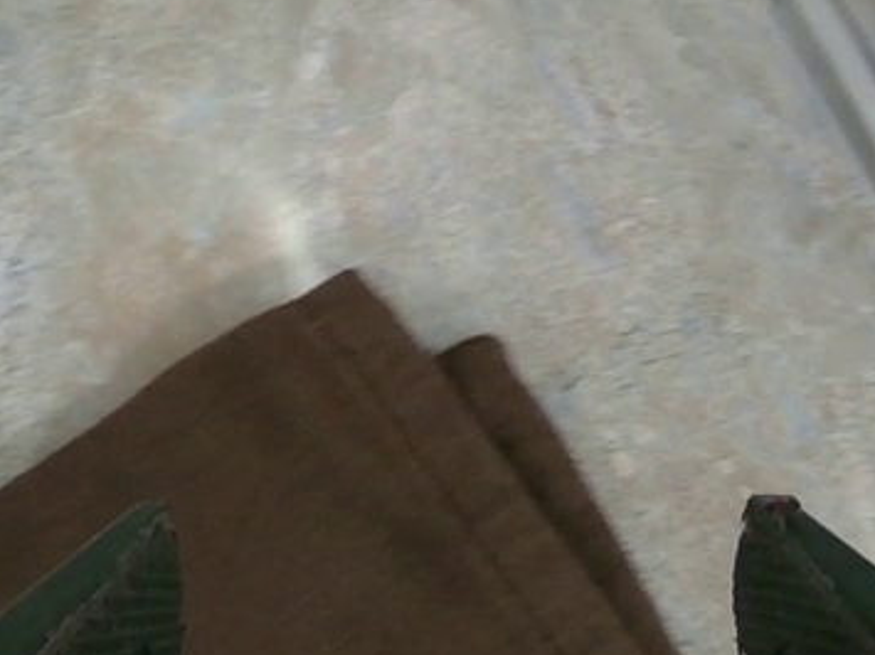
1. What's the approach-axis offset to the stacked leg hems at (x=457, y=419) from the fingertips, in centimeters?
8.4 centimeters from the fingertips.
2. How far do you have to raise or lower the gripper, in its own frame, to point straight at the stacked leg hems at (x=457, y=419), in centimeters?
Shift 5.1 centimeters down.
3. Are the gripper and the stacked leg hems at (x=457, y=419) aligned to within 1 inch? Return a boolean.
false
